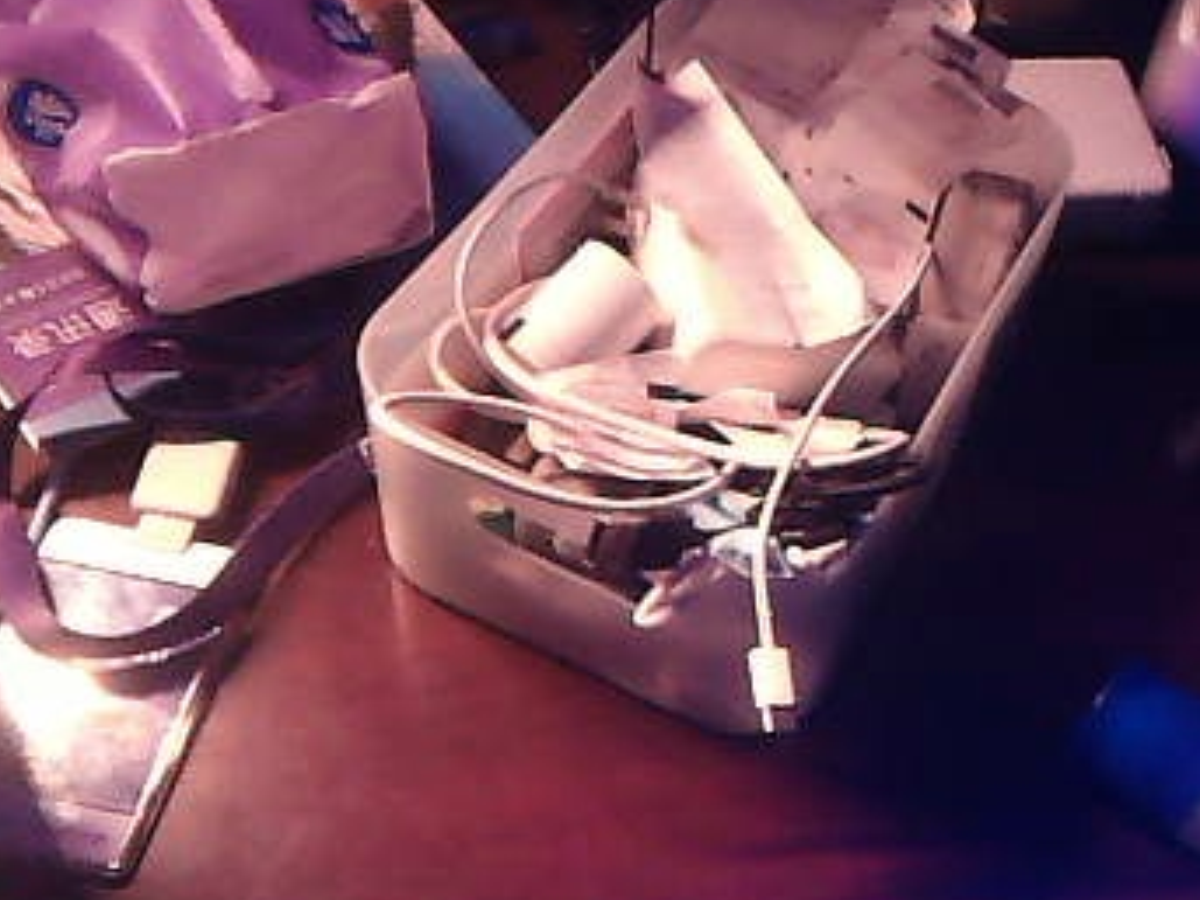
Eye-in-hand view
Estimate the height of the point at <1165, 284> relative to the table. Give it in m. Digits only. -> 0.000
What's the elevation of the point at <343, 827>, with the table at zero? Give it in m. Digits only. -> 0.000
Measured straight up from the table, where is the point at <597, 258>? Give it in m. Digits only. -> 0.071
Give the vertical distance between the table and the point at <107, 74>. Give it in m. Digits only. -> 0.079
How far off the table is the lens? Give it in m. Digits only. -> 0.424
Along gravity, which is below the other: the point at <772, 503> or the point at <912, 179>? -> point at <912, 179>
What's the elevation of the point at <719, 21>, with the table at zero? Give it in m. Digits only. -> 0.089
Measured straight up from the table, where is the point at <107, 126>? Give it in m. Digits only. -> 0.072
